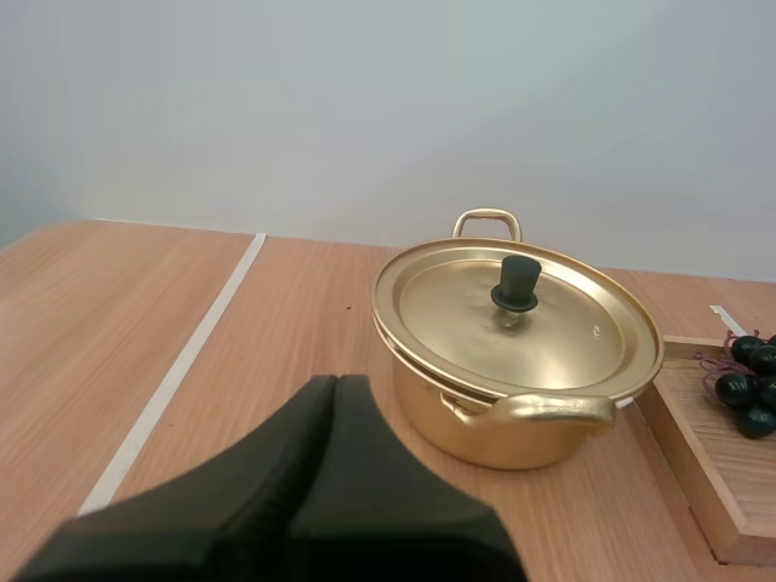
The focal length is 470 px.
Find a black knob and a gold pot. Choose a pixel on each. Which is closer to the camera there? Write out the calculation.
Black knob: at (515, 281), depth ~ 26.8 cm
Gold pot: at (515, 418), depth ~ 19.5 cm
Comparison: 19.5 < 26.8
Answer: gold pot
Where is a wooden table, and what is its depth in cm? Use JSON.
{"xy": [110, 304], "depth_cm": 37.1}
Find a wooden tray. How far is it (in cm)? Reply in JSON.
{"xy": [709, 478], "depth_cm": 24.7}
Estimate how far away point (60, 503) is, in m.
0.230
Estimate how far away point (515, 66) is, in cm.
39.8
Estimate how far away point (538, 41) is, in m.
0.387
